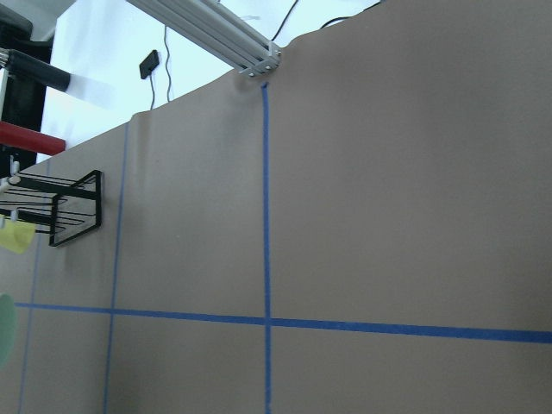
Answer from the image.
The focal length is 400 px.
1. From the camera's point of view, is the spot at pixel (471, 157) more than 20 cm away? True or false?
True
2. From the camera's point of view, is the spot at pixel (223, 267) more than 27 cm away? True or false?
True
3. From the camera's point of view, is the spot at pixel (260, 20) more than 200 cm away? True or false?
False
